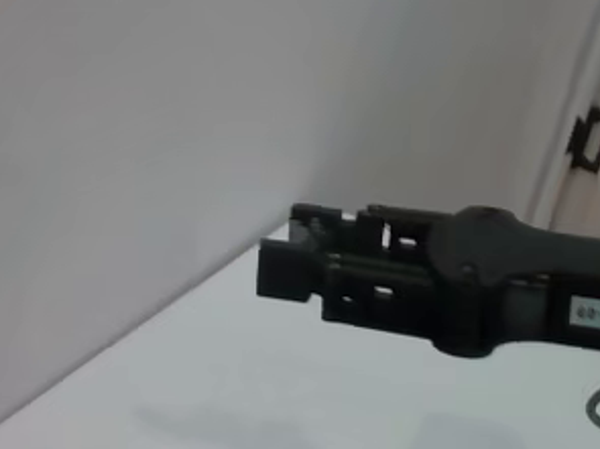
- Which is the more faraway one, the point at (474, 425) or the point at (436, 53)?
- the point at (436, 53)
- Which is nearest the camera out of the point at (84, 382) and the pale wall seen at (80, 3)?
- the pale wall seen at (80, 3)
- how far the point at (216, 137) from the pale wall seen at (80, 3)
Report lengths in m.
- 0.158m
